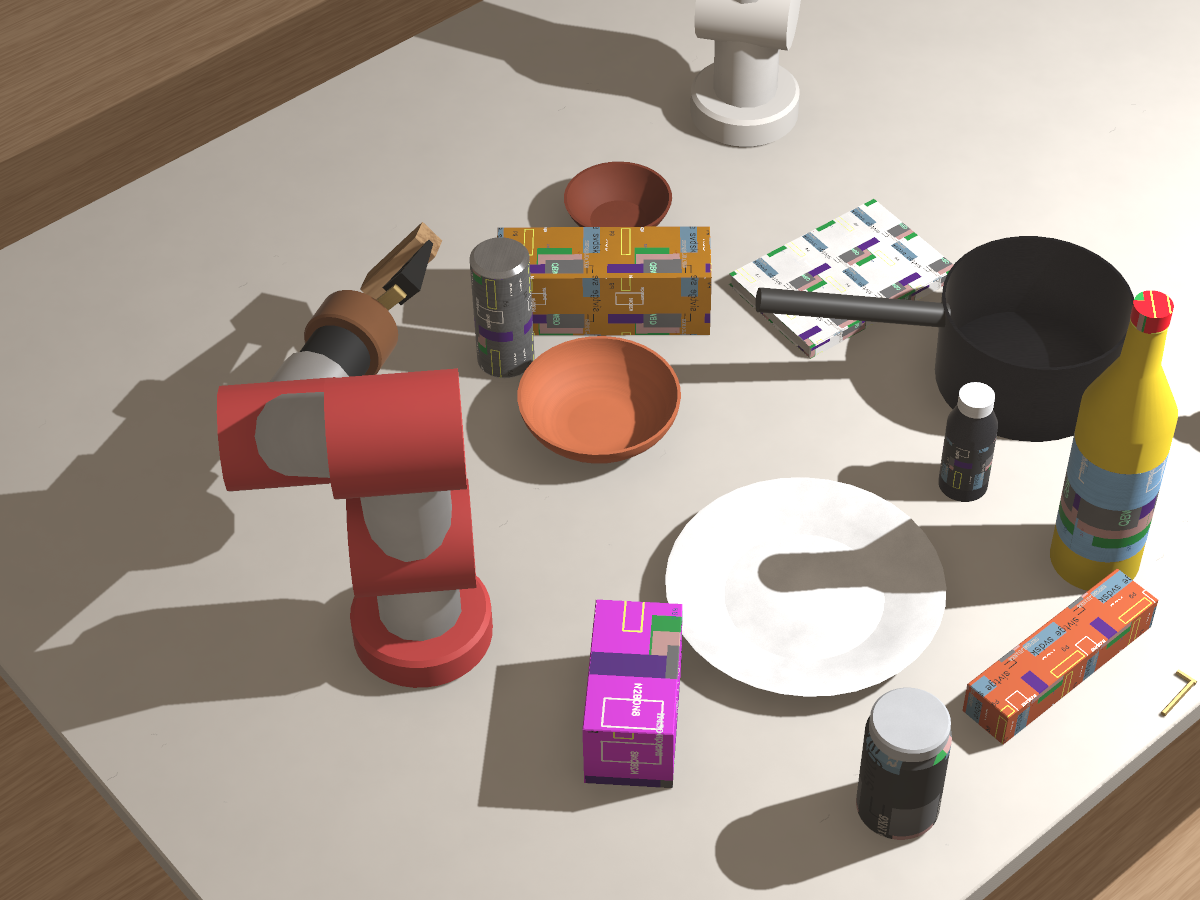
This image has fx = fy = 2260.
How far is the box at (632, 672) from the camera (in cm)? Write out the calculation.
Physical size ≈ 14.5 cm
Opposite edges: (625, 784), (638, 602)
Size in the image = √((638 - 625)² + (784 - 602)²) = 182 px
Distance = focal length × physical size / size in the image = 2260 × 14.5 / 182 = 180.1 cm
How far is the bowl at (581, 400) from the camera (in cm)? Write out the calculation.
Physical size ≈ 14.4 cm
Opposite edges: (518, 400), (679, 400)
Size in the image = 679 - 518 = 161 px
Distance = focal length × physical size / size in the image = 2260 × 14.4 / 161 = 202.1 cm
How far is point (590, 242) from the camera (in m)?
2.094
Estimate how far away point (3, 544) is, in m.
1.959
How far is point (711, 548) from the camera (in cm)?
192.9
